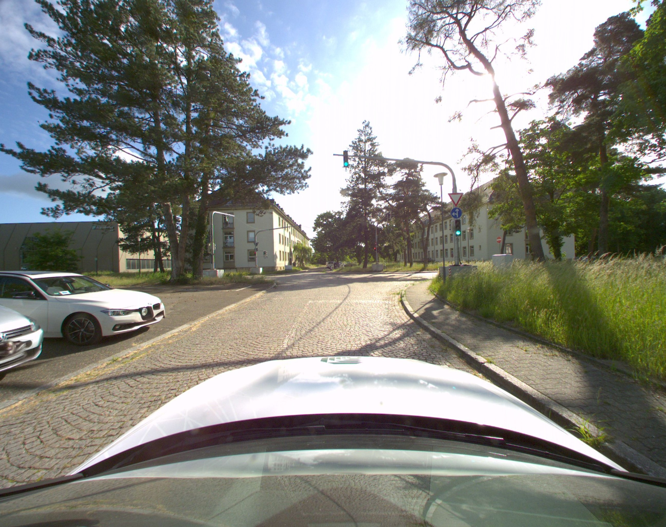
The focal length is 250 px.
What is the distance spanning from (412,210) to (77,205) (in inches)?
1227

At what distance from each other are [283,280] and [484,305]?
61.0 ft

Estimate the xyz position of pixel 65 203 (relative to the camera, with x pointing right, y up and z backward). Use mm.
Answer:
(-15659, 3298, -14314)

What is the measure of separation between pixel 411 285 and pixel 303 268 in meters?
45.9

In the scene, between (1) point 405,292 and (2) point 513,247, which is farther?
(2) point 513,247

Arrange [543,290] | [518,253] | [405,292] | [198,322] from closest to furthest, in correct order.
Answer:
1. [543,290]
2. [198,322]
3. [405,292]
4. [518,253]

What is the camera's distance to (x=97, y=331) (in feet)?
16.9

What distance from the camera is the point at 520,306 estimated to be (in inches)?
213

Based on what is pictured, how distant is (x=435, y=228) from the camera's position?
70680 millimetres

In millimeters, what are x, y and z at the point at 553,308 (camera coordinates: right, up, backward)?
(3970, -847, -4584)

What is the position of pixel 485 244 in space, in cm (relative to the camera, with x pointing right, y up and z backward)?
(2826, 325, -4772)

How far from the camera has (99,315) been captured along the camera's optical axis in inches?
199

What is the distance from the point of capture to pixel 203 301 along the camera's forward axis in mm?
10617

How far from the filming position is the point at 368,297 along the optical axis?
1063 cm

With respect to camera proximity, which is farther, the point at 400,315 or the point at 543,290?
the point at 400,315

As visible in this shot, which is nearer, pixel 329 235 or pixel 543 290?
pixel 543 290

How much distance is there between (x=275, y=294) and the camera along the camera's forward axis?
12.8m

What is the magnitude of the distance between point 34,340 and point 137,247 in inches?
1660

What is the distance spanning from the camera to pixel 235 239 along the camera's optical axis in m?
46.0

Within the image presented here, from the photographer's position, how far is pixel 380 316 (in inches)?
275

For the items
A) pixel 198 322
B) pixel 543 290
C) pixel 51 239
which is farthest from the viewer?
pixel 51 239

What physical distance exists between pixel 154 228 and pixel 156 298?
37893mm

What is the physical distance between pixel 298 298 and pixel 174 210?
1735 cm
